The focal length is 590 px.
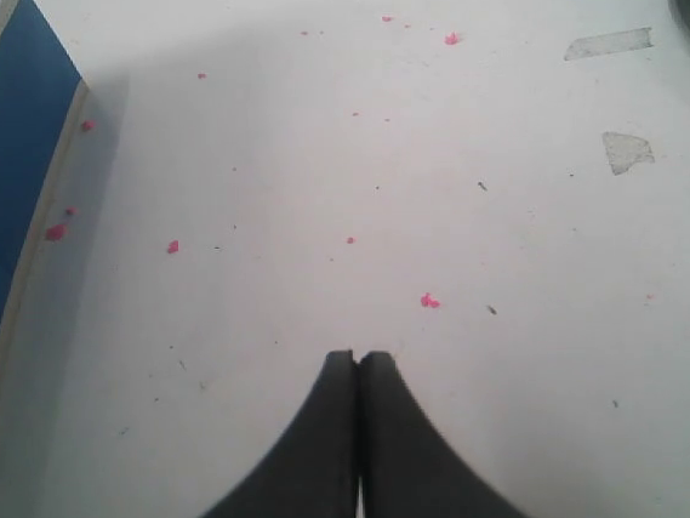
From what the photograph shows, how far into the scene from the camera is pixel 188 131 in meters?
0.38

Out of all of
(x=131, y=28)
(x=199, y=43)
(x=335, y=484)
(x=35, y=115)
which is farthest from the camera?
(x=131, y=28)

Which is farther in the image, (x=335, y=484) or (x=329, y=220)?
(x=329, y=220)

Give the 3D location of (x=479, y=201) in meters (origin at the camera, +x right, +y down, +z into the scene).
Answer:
(0.066, -0.028, 0.291)

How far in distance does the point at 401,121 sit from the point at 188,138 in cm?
13.7

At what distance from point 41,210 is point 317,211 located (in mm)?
170

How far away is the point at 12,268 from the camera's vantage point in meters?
0.32

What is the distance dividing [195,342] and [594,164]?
0.683ft

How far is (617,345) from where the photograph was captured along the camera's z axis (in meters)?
0.23

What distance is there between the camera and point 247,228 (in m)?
0.31

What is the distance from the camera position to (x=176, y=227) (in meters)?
0.33

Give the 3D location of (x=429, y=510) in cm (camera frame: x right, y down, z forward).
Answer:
(0.9, 2.8, 6.8)

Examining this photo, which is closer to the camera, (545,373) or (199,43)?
(545,373)

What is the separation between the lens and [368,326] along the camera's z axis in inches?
10.13

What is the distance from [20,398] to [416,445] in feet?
0.81

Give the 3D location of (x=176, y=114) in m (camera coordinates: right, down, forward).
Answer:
(-0.113, -0.097, 0.398)

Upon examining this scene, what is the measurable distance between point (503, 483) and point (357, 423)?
5.38 inches

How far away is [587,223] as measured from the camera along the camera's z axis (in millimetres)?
269

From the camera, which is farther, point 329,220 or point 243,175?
point 243,175

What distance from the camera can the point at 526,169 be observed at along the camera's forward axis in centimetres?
29.9

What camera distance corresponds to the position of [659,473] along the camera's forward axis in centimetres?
19.9

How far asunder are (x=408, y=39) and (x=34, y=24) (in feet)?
0.80

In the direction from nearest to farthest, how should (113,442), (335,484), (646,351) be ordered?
(335,484)
(646,351)
(113,442)
